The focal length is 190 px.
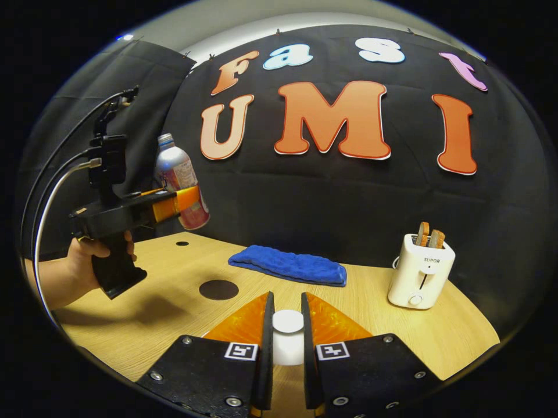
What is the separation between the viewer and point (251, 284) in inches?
17.90

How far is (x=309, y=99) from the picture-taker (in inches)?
20.84

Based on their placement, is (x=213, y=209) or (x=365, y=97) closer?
(x=365, y=97)

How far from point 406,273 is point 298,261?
1.137ft

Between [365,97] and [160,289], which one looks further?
[365,97]

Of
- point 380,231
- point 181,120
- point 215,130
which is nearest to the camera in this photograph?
point 380,231

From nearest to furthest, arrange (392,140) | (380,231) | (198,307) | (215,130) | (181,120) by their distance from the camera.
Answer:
(198,307), (392,140), (380,231), (215,130), (181,120)

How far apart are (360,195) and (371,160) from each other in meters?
0.129

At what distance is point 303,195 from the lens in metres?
0.610

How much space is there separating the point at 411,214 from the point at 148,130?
136.9 centimetres

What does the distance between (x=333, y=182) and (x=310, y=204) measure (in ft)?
0.366

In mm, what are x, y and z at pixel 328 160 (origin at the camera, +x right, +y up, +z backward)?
(155, 173, -551)

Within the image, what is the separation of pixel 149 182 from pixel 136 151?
0.238 metres

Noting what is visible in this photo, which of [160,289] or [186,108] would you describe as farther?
[186,108]

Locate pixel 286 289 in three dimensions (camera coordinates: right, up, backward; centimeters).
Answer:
(1.9, -23.4, -43.8)

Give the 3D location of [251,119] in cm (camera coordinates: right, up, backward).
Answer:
(-10.9, 39.1, -64.0)

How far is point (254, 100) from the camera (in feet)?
2.032

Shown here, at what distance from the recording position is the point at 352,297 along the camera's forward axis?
0.387m

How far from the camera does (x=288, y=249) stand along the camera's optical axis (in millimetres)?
679

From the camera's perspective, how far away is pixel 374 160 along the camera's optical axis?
48.9 centimetres

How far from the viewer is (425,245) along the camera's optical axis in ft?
1.075

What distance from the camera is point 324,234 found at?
60.9 cm

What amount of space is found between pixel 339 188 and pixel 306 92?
40.6 centimetres
